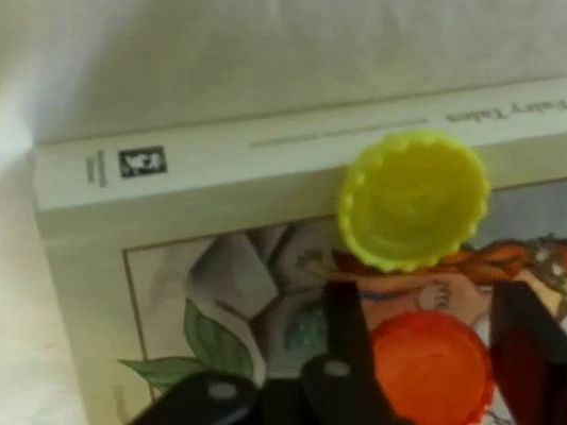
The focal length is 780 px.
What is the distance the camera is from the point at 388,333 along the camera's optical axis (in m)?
0.166

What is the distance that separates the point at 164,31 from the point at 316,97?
0.034 m

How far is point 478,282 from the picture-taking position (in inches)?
7.09

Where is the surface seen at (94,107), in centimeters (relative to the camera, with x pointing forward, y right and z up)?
(14.5, -3.5, 1.9)

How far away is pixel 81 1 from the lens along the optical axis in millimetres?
134

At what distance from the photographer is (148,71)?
144 millimetres

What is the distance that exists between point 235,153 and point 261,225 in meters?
0.016

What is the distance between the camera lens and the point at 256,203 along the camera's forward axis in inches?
6.14

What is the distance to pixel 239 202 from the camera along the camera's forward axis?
6.10 inches

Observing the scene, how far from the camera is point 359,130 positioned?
0.161m

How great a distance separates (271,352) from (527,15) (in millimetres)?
90

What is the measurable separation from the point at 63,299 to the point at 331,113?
0.066 m

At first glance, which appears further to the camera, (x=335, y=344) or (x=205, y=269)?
(x=205, y=269)

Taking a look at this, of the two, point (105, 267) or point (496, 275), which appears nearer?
point (105, 267)

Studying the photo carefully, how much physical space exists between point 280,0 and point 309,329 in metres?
0.072

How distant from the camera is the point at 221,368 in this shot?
173 mm

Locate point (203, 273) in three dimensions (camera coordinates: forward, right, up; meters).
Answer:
(0.161, -0.016, -0.013)

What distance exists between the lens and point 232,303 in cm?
16.6

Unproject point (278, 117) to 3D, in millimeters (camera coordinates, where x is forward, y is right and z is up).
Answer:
(161, -1, 19)
